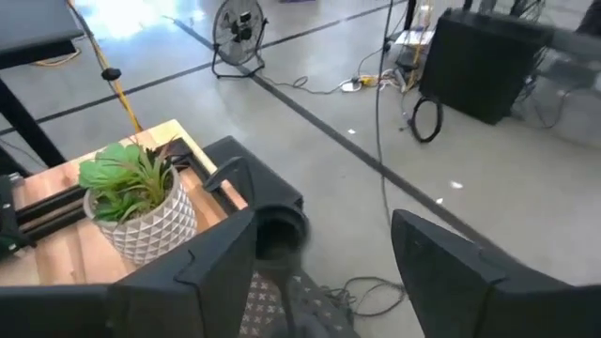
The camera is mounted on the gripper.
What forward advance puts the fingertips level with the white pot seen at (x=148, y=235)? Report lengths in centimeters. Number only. 27.0
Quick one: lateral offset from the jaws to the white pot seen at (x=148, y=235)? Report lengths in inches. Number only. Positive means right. -8.7
